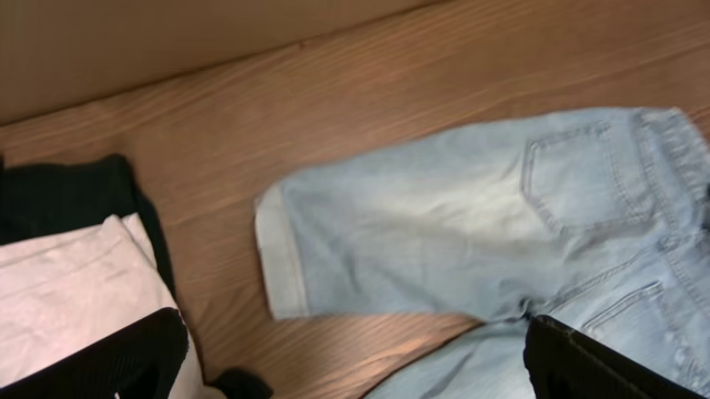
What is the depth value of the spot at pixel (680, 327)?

It's roughly 0.432 metres from the lens.

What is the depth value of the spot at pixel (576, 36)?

It's roughly 0.490 metres from the lens.

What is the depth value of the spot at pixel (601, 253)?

It's roughly 0.438 metres from the lens.

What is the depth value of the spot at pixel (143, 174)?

It's roughly 0.394 metres from the lens.

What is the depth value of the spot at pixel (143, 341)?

It's roughly 0.077 metres from the lens.

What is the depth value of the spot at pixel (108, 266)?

It's roughly 0.345 metres from the lens.

